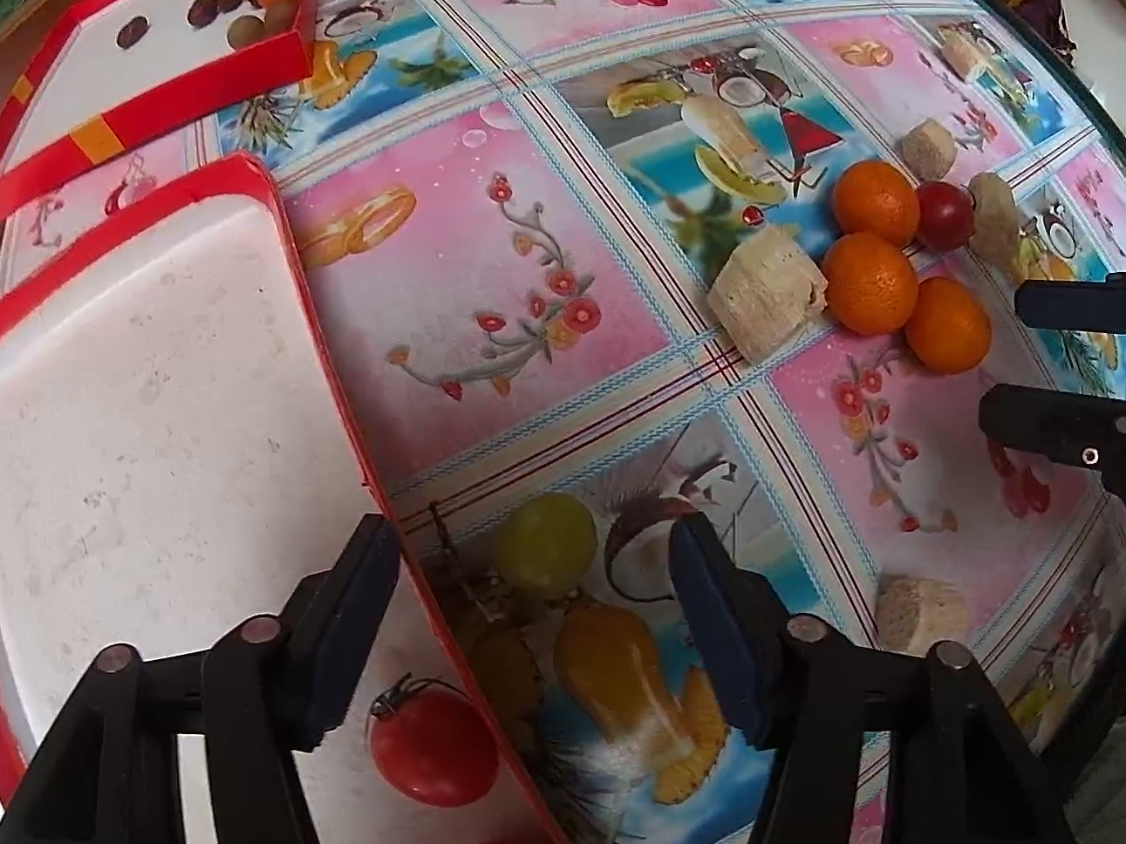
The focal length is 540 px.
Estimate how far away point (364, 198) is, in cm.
19.1
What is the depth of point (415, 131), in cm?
20.1
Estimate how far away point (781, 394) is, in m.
0.16
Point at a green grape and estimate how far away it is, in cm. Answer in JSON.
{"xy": [547, 541], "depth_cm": 12.9}
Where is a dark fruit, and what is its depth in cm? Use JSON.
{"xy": [944, 206], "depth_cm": 15.5}
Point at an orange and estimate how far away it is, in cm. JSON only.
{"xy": [871, 292], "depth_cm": 14.2}
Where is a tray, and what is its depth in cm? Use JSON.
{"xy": [174, 80], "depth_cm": 18.7}
